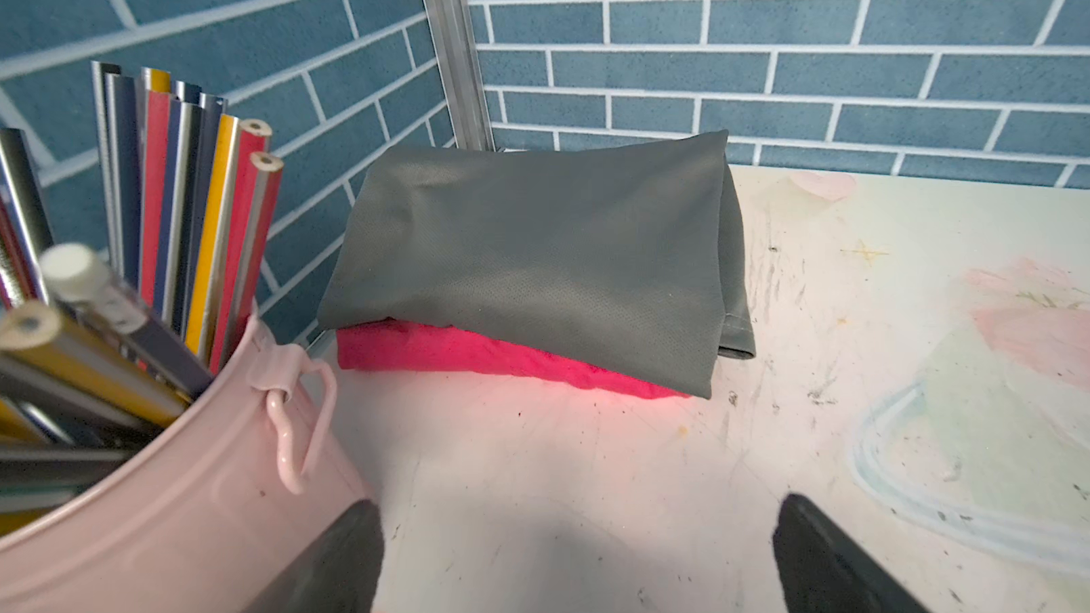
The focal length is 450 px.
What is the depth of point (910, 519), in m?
0.194
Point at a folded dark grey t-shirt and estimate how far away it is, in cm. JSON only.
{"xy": [540, 261], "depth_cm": 24.4}
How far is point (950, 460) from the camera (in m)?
0.212
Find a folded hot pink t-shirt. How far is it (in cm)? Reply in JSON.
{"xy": [477, 356], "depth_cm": 25.2}
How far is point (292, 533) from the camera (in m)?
0.154
